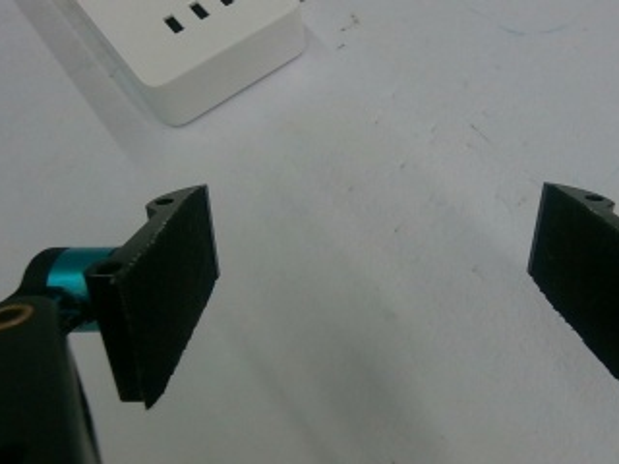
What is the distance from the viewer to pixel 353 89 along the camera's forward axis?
21.6 cm

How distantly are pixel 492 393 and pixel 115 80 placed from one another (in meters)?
0.234

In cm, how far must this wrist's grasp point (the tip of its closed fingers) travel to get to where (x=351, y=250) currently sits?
7.1

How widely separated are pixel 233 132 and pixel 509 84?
0.473ft

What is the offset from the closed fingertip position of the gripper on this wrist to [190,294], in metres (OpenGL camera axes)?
(-0.044, -0.008, 0.013)

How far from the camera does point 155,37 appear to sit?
0.196 meters

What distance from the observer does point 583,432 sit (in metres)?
0.148

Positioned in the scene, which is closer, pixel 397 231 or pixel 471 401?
pixel 471 401

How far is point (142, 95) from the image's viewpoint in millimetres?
223

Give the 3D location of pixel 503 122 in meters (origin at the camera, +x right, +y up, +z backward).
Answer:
(0.097, 0.054, -0.202)

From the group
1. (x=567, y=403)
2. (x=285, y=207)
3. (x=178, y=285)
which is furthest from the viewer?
(x=285, y=207)

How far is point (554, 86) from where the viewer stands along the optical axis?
208mm

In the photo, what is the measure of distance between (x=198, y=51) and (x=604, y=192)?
0.196m

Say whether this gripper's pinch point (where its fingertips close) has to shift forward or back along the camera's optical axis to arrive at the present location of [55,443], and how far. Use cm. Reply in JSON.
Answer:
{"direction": "back", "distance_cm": 6.5}

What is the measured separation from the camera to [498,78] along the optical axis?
0.213 metres

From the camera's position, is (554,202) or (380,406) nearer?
(554,202)

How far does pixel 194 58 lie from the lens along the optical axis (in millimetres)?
190

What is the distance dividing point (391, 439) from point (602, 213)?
110 millimetres

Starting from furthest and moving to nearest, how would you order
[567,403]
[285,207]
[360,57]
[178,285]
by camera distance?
[360,57] > [285,207] > [567,403] > [178,285]

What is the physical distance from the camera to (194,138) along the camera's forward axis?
21.0 cm

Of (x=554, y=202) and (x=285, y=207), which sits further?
(x=285, y=207)

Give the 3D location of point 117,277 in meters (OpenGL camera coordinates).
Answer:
(-0.032, -0.007, -0.072)

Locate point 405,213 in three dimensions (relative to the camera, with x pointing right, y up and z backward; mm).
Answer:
(43, 8, -187)

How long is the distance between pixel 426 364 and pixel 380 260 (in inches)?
1.82

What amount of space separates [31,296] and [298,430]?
113mm

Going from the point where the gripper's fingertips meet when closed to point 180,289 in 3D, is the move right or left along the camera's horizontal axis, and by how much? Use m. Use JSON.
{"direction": "left", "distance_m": 0.045}

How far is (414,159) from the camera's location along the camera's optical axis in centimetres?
19.7
